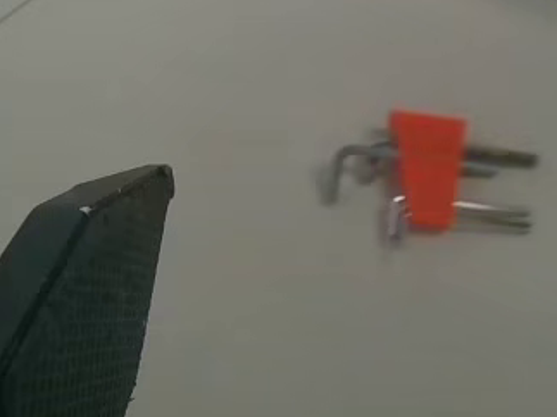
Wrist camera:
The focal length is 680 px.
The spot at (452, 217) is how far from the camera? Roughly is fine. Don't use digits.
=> Two hundred thirty-nine millimetres
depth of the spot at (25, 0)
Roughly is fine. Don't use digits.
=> Three hundred thirty-one millimetres
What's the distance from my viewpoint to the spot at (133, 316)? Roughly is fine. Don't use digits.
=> Eighty-nine millimetres
